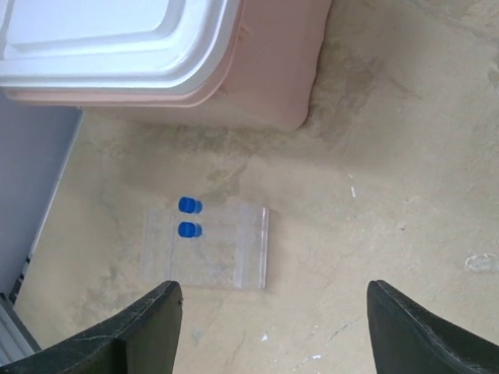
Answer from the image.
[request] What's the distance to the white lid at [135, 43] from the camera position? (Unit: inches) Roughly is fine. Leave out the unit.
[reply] 11
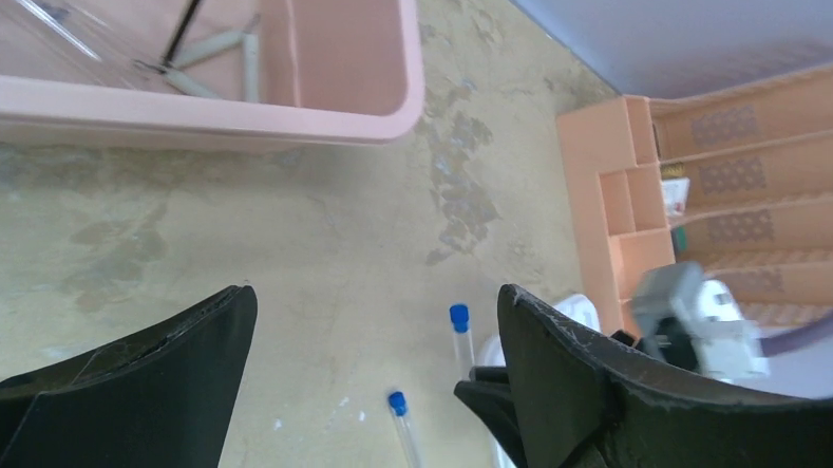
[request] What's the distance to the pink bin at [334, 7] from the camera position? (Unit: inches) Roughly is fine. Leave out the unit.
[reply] 11
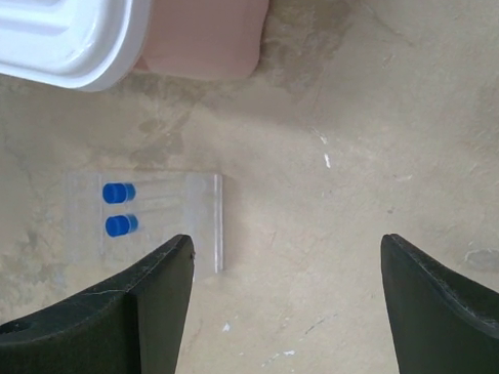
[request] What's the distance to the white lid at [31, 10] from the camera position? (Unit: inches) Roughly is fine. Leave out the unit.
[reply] 7
